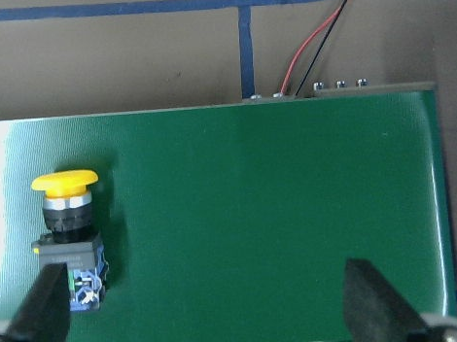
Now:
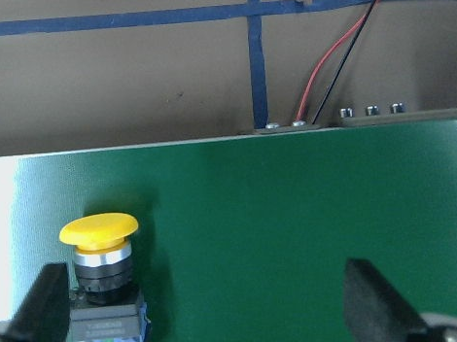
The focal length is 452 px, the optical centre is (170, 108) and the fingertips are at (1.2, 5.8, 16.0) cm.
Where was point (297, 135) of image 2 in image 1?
[274, 104]
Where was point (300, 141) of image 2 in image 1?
[277, 109]
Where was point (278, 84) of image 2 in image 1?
[264, 66]
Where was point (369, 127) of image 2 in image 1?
[337, 97]
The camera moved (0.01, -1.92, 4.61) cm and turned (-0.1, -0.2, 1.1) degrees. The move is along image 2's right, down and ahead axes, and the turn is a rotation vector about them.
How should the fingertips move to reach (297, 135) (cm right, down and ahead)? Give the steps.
Match in image 1: (274, 104)
Lens distortion: small
With the camera's turn undone = (274, 104) rotated by (0.1, 0.2, -1.1) degrees = (276, 101)
Shift in y = 101 - 135 = -34 px
Pixels from centre = 101 - 108 = -7 px
Depth = (focal length * move down - pixels from centre * move ahead) / shift = (452 * (-1.92) - (-7) * 4.61) / (-34) = (-867.84 - (-32.27)) / (-34) = -835.57 / (-34) = 24.6 cm
Right of the camera = (x - centre x) * depth / focal length = (297 - 170) * 24.6 / 452 = 6.9 cm
Down from the camera = (y - centre y) * depth / focal length = (135 - 108) * 24.6 / 452 = 1.5 cm
From the fingertips = (right, down, depth) - fingertips = (6.9, 1.5, 24.6) - (1.2, 5.8, 16.0) = (5.7, -4.3, 8.6) cm
Would closing now pinch that exact spot? no
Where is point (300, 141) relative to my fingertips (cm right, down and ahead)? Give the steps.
Match in image 1: (277, 109)
Lens distortion: small
With the camera's turn undone = (277, 109) rotated by (0.1, 0.2, -1.1) degrees = (279, 106)
Shift in y = 106 - 141 = -35 px
Pixels from centre = 106 - 108 = -2 px
Depth = (focal length * move down - pixels from centre * move ahead) / shift = (452 * (-1.92) - (-2) * 4.61) / (-35) = (-867.84 - (-9.22)) / (-35) = -858.62 / (-35) = 24.5 cm
Right of the camera = (x - centre x) * depth / focal length = (300 - 170) * 24.5 / 452 = 7.0 cm
Down from the camera = (y - centre y) * depth / focal length = (141 - 108) * 24.5 / 452 = 1.8 cm
From the fingertips = (right, down, depth) - fingertips = (7.0, 1.8, 24.5) - (1.2, 5.8, 16.0) = (5.8, -4.0, 8.5) cm
Would closing now pinch that exact spot? no
